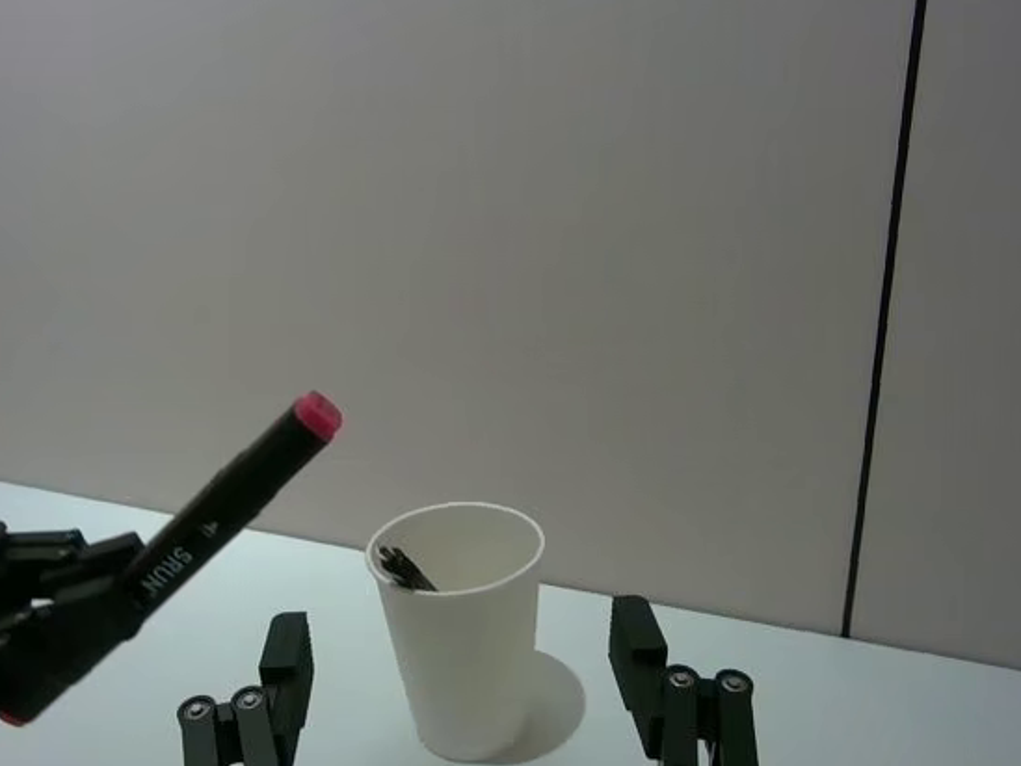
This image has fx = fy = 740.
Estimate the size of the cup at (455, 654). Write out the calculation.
Physical size ≈ 13.3 cm
Opposite edges: (455, 502), (455, 759)
Size in pixels = 759 - 502 = 257 px
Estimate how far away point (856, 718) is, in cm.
37.6
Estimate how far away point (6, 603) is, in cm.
23.5
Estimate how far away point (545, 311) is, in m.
0.440
